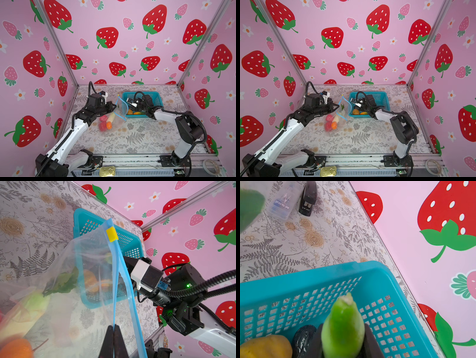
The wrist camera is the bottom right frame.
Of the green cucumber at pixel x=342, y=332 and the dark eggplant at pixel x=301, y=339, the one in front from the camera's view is the green cucumber.
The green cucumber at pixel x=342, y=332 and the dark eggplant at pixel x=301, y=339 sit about fourteen centimetres from each other.
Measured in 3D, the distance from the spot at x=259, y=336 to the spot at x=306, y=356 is thirteen centimetres.
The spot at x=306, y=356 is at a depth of seven centimetres.
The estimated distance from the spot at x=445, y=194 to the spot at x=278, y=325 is forty-five centimetres.
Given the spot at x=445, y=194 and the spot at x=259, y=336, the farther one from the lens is the spot at x=445, y=194.
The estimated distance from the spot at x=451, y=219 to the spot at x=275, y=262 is forty-two centimetres.
